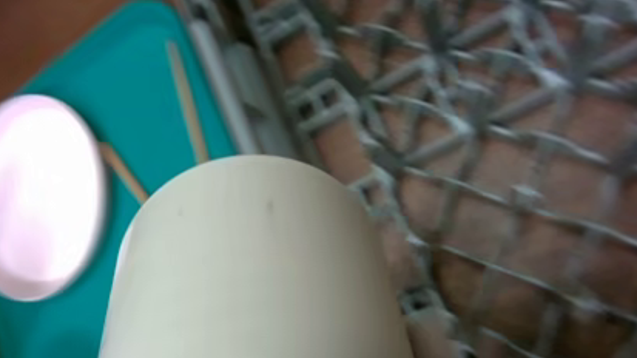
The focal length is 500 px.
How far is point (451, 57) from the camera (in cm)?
29.7
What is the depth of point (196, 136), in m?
0.391
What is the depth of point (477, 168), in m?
0.298
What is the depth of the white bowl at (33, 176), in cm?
45.4
